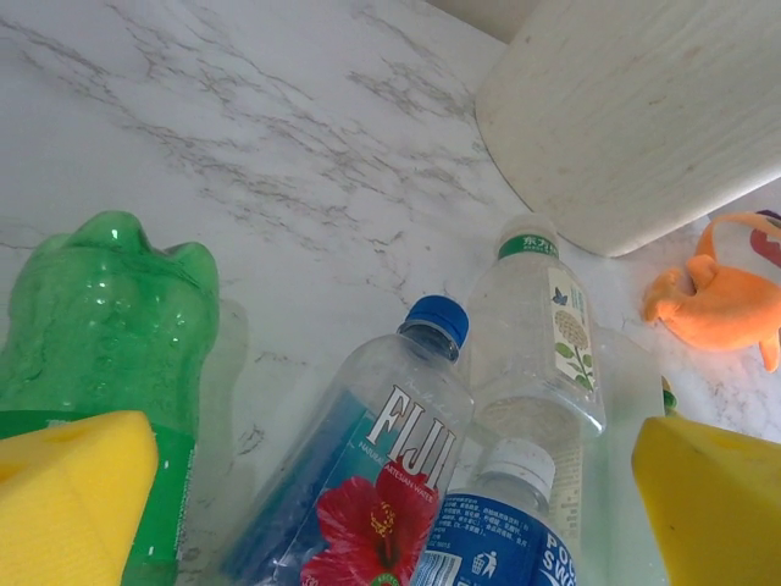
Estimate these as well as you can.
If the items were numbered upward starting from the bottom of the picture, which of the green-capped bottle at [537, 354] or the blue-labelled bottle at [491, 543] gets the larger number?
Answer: The green-capped bottle
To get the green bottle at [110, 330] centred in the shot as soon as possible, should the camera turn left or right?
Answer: Left
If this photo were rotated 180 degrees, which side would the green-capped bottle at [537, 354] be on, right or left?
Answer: Left
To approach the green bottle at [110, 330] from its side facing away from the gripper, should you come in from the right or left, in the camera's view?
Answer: Left
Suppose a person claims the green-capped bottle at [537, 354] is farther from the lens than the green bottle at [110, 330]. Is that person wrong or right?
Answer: Right
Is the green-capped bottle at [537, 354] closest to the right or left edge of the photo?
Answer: Right
